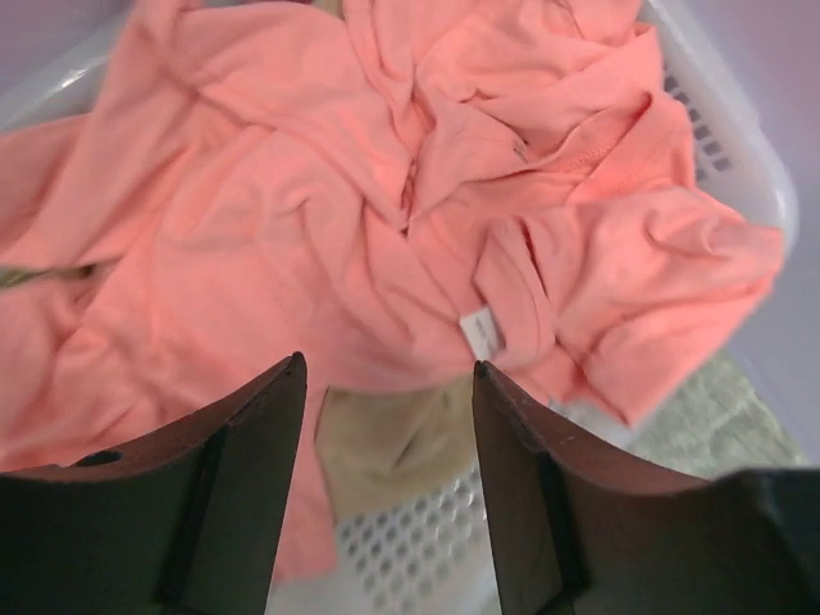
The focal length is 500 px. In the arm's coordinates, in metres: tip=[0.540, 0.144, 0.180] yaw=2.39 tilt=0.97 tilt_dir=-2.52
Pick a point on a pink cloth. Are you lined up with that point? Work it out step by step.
Pink cloth: pixel (288, 178)
Spot straight below the gripper: (340, 359)
Error right in the picture ≈ -0.029 m
Error up in the picture ≈ 0.076 m
Picture right, in the arm's axes = (cos(yaw), sin(yaw)) = (cos(2.39), sin(2.39)) = (-0.731, 0.683)
Picture up, in the arm's axes = (-sin(yaw), cos(yaw)) = (-0.683, -0.731)
Move = error right · picture right + error up · picture up = -0.029 · (-0.731, 0.683) + 0.076 · (-0.683, -0.731) = (-0.031, -0.075) m
Target = tip + move = (0.540, 0.144) + (-0.031, -0.075) = (0.509, 0.069) m
Length of the move = √((-0.031)² + (-0.075)²) = 0.081 m
Lined up (within 0.02 m)? 0.081 ≥ 0.02, so no
